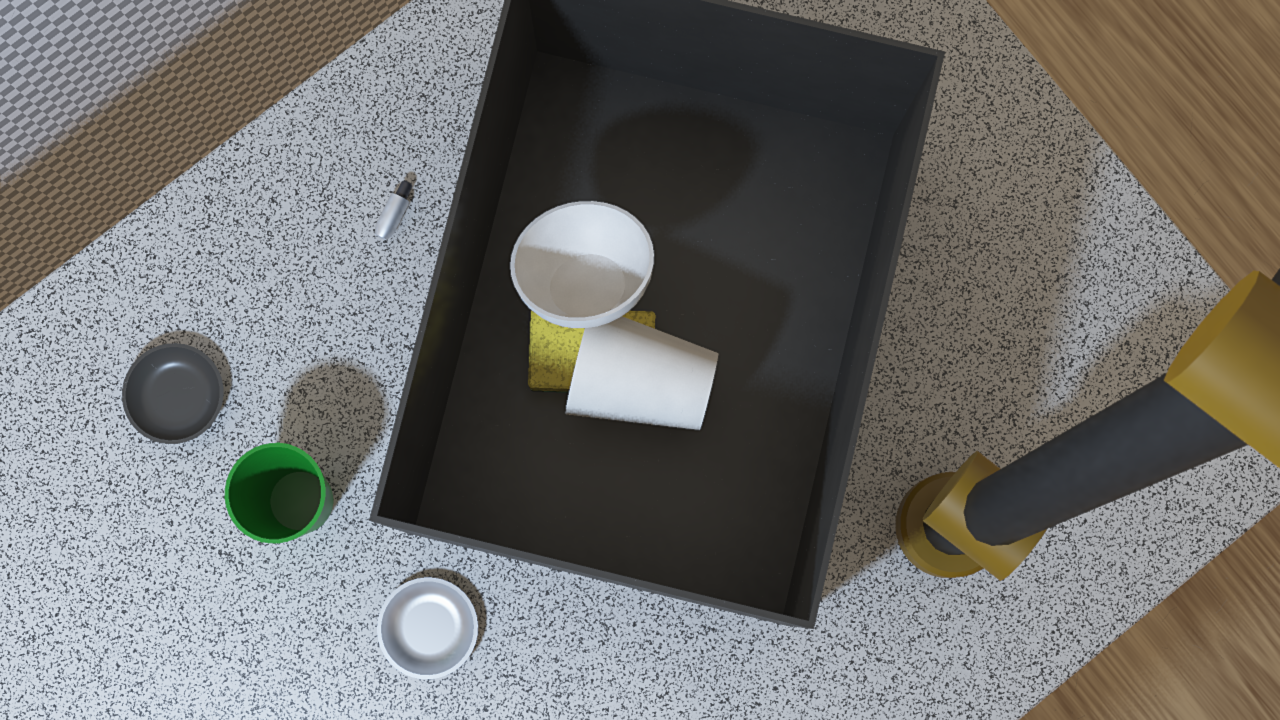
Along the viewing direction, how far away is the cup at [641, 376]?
1.35 metres
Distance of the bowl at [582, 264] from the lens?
1.38 metres
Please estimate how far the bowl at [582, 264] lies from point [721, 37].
0.19 metres
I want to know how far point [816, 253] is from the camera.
1.47 metres
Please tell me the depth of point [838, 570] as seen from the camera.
1.44 metres
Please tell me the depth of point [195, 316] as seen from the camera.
1.47 metres
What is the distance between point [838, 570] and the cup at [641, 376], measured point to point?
0.23 metres
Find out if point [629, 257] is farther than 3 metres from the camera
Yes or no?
no
